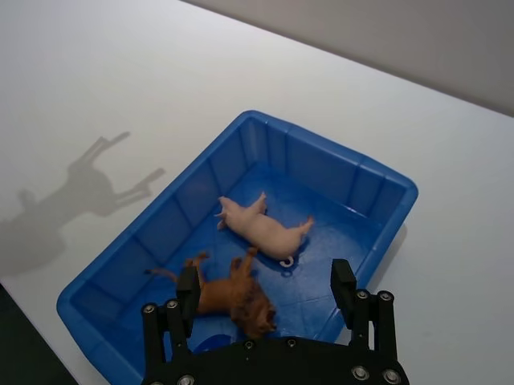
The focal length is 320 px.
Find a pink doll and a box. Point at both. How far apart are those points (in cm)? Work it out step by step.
Pink doll: pixel (263, 229), depth ~ 29.8 cm
Box: pixel (129, 305), depth ~ 28.9 cm
Difference across the image ~ 14.1 cm
Depth difference = 29.8 - 28.9 = 0.9 cm
Straight-line distance = sqrt(difference across the image**2 + depth difference**2) = sqrt(14.1**2 + 0.9**2) = 14.1 cm
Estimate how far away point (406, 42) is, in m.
0.398
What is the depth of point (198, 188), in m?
0.302
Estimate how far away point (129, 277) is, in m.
0.274
